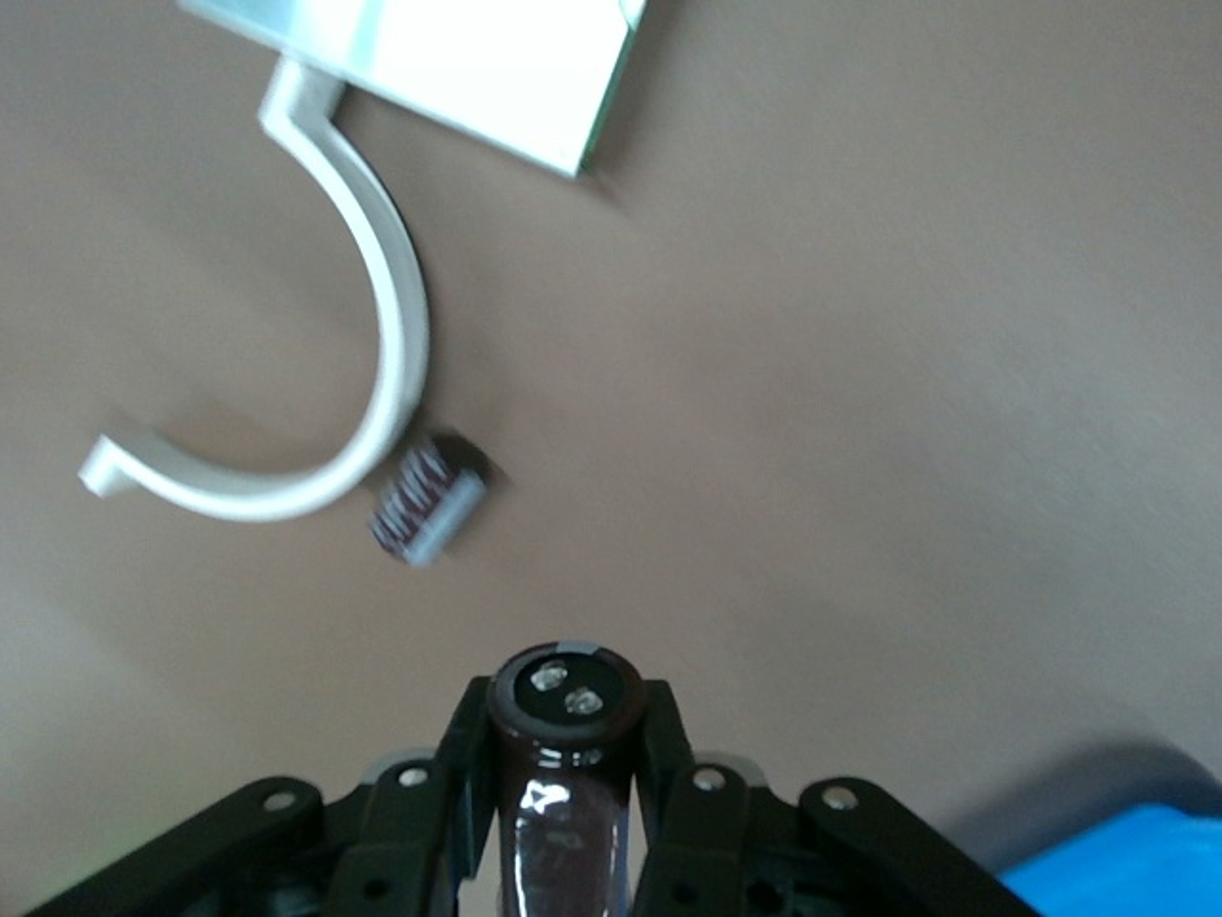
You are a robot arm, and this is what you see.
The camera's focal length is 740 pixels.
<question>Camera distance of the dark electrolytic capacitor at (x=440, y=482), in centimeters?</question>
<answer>27.3cm</answer>
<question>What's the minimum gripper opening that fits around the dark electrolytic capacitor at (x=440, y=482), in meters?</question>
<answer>0.032m</answer>
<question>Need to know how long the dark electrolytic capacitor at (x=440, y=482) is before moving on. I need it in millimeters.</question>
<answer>52mm</answer>
